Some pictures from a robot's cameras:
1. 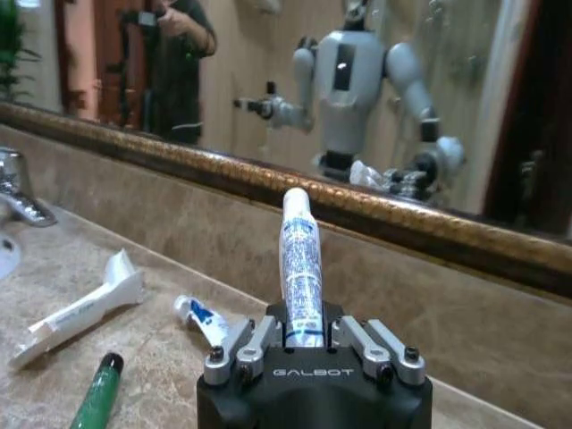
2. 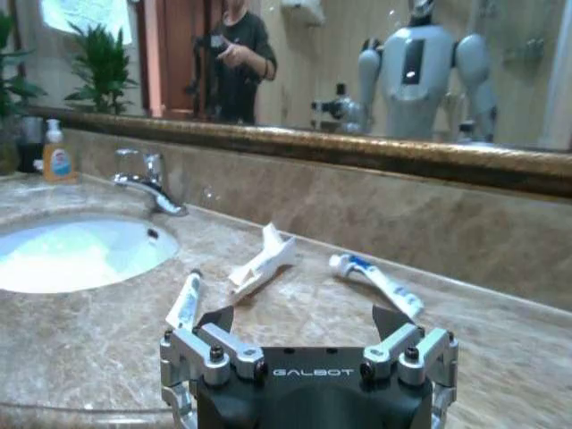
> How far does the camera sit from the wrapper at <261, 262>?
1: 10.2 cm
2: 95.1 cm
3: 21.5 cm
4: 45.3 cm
4: 45.3 cm
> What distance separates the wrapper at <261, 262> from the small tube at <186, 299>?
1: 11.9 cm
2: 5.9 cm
1: 11.9 cm
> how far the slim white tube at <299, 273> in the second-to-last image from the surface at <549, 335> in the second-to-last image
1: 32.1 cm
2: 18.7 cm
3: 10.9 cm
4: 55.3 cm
1: 32.1 cm
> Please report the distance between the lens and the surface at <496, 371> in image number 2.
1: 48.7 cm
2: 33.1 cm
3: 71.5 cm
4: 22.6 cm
2: 33.1 cm
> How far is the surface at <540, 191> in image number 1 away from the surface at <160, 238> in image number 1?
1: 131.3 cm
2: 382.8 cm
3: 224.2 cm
1: 131.3 cm
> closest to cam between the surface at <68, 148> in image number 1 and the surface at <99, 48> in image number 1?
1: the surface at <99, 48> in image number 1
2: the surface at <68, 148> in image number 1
2: the surface at <68, 148> in image number 1
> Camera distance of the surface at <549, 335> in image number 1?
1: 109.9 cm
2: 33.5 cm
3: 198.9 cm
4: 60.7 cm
2: 33.5 cm
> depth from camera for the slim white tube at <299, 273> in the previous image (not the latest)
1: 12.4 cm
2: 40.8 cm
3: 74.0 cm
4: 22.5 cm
4: 22.5 cm
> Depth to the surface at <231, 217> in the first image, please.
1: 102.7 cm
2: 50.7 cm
2: 50.7 cm
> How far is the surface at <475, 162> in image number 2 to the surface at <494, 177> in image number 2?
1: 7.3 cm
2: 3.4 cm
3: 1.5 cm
2: 3.4 cm
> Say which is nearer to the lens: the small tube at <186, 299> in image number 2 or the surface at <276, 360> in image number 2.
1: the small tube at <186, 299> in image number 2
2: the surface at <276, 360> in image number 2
2: the surface at <276, 360> in image number 2
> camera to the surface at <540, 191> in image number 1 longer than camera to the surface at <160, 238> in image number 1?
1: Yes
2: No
1: Yes
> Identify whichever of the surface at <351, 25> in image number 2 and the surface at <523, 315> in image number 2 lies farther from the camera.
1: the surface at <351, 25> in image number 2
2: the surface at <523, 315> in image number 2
1: the surface at <351, 25> in image number 2
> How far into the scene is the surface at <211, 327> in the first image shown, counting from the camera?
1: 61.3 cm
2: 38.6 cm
2: 38.6 cm
